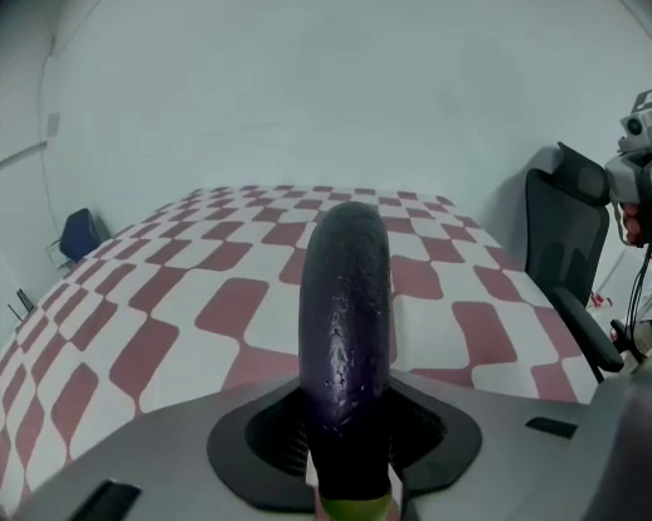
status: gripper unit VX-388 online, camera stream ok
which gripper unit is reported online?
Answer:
The gripper unit online is VX-388.
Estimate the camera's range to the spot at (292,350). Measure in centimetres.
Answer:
From the lens, the spot at (292,350) is about 15.6 cm away.
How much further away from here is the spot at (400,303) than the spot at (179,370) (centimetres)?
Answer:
The additional distance from the camera to the spot at (400,303), beyond the spot at (179,370), is 6.4 cm.
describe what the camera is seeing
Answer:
A wrist or gripper camera view of a dark purple eggplant held up close over a table with a red and white checkered covering, with white walls and chairs behind it.
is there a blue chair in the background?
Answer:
Yes, over on the left.
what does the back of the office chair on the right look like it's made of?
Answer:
It looks like black mesh.
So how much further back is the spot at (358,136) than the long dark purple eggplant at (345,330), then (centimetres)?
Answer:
The depth of the spot at (358,136) exceeds that of the long dark purple eggplant at (345,330) by 47.3 cm.
